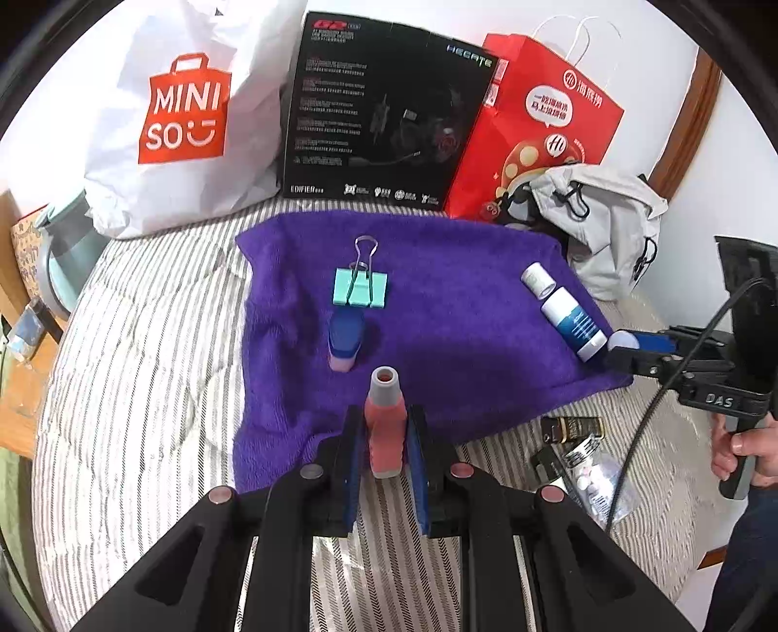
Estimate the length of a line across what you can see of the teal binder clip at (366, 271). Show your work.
Physical size: about 3.8 cm
Endpoints: (337, 268), (385, 273)
Size in pixels = sqrt((385 - 337)^2 + (273 - 268)^2) = 48 px
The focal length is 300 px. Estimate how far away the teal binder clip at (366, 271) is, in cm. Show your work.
Depth = focal length * physical size / size in pixels = 300 * 3.8 / 48 = 23.8 cm
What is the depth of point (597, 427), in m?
0.213
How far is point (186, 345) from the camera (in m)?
0.191
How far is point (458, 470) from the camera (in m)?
0.076
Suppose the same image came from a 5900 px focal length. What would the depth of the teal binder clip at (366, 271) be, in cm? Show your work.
Depth = focal length * physical size / size in pixels = 5900 * 3.8 / 48 = 467.1 cm
